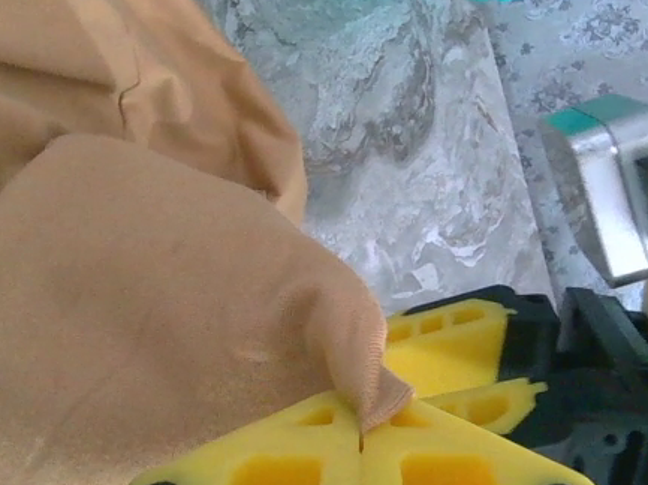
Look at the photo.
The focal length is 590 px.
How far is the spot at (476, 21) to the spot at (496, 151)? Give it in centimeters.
12.0cm.

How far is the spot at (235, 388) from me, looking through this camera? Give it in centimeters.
12.1cm.

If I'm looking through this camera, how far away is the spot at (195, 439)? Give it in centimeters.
12.3cm.

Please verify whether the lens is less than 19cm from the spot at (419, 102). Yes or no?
No.

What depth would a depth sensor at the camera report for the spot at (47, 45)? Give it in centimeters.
18.3cm.

